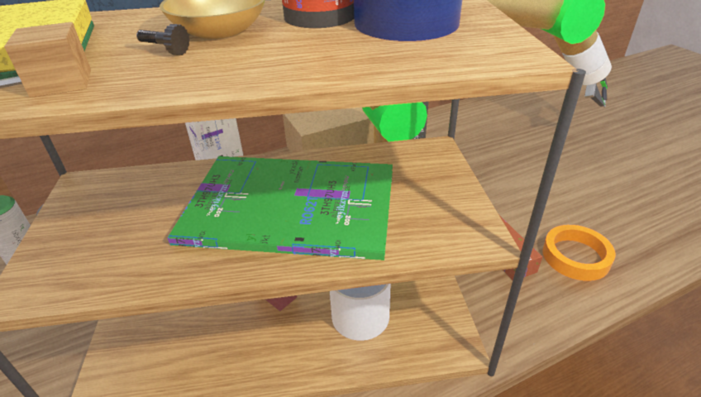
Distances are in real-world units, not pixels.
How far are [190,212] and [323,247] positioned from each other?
6.25 inches

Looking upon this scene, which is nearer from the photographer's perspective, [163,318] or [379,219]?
[379,219]

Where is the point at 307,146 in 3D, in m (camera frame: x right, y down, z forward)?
(-0.085, -0.101, 0.906)

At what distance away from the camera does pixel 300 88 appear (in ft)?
1.069

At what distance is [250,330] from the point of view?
627mm

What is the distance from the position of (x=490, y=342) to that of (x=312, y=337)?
0.236 metres

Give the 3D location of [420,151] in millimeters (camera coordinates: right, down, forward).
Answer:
(92, -61, 610)

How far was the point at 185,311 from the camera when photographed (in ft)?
2.150

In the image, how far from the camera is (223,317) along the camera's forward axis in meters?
0.646

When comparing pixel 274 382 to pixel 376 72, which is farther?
pixel 274 382

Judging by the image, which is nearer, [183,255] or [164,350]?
[183,255]

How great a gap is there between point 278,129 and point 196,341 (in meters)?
0.644

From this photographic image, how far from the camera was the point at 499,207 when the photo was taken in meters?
0.837

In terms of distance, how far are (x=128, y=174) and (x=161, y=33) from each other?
10.52 inches

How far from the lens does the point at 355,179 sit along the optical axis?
54.6 cm

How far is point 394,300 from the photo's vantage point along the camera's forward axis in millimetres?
660

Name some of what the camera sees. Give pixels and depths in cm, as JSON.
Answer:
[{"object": "bolt", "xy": [169, 38], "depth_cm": 36.5}, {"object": "bowl", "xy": [212, 22], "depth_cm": 38.0}, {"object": "book", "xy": [289, 208], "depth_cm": 50.8}, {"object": "block", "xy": [49, 59], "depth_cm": 31.6}]

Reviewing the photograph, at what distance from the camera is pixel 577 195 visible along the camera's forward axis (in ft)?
2.811
